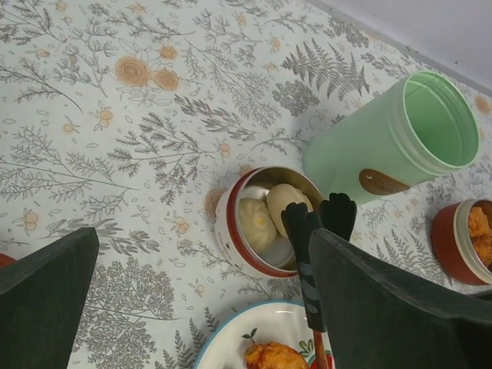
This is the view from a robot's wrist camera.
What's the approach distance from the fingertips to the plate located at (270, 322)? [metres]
0.060
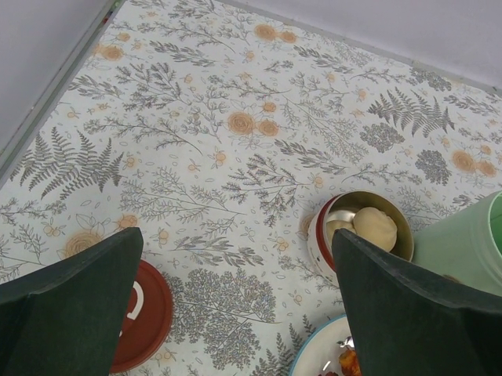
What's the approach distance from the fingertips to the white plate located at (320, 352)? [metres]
0.018
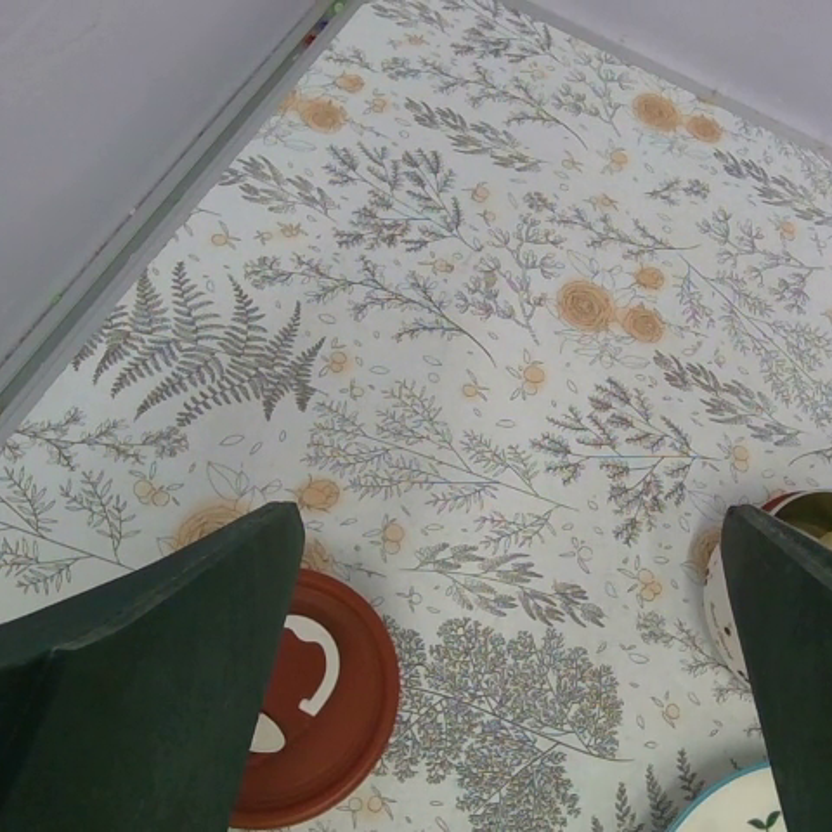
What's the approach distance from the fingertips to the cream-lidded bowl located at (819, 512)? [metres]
0.145
